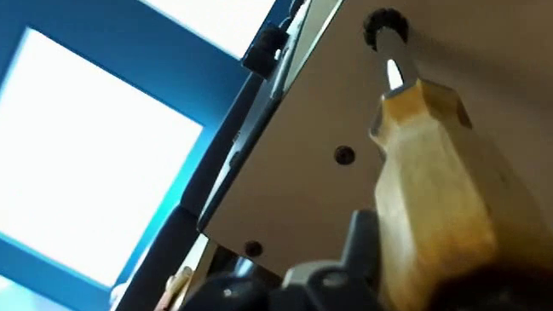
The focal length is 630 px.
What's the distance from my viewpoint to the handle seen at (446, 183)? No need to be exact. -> about 131 millimeters
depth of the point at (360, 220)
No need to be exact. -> about 155 millimeters
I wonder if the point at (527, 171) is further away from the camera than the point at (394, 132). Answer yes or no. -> yes
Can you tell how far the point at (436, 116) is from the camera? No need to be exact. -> about 173 millimeters
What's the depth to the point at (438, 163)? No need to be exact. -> about 141 millimeters
